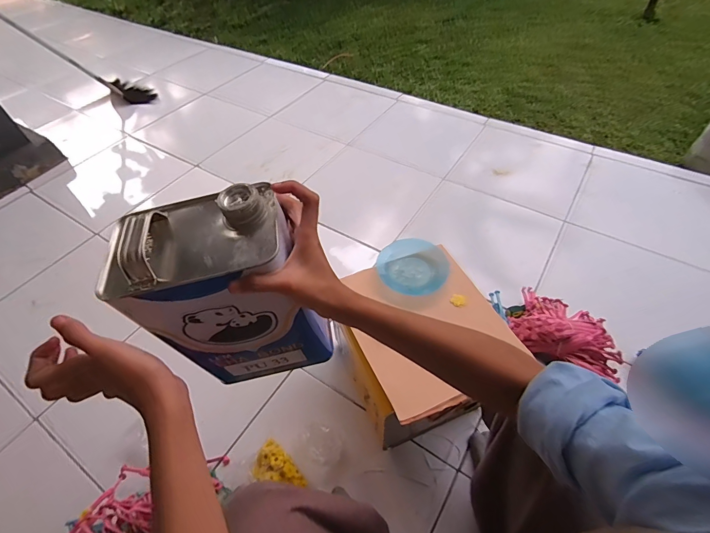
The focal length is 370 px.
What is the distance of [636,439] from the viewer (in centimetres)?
23.7

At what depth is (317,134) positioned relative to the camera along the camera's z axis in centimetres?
135.6

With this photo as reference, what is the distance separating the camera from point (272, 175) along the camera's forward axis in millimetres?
1370

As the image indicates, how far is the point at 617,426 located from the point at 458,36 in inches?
105.36

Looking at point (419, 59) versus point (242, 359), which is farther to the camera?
point (419, 59)

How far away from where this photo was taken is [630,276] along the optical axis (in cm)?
103.1

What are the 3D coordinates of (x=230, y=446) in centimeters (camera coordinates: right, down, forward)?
(-24.7, 35.5, 72.3)

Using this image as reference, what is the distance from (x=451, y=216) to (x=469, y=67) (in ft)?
2.83

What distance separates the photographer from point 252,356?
453mm

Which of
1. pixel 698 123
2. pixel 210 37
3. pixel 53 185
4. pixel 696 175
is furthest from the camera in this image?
pixel 210 37

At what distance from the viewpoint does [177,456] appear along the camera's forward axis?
28.7 centimetres

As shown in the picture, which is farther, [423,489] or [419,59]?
[419,59]

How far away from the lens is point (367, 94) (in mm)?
1523

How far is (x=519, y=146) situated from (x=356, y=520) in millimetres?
1378

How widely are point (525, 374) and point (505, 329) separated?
0.30m

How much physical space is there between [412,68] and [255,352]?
212.8 centimetres

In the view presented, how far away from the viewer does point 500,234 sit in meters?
2.11

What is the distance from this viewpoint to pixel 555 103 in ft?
6.12

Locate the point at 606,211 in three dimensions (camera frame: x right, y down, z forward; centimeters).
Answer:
(89.4, -19.5, 130.3)

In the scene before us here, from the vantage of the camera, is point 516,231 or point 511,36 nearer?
point 516,231

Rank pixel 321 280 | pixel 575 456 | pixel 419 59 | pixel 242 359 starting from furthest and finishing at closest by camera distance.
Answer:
pixel 419 59 → pixel 242 359 → pixel 321 280 → pixel 575 456

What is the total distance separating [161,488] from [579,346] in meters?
0.77

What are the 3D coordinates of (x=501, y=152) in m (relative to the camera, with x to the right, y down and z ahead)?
(0.583, -0.453, 1.456)
